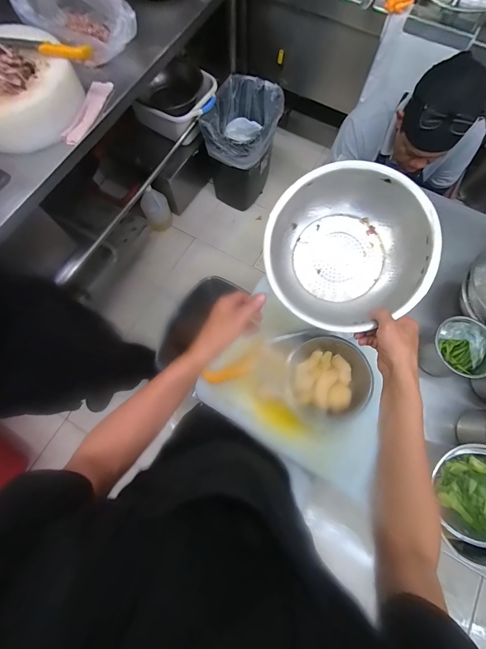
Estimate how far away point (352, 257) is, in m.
0.428
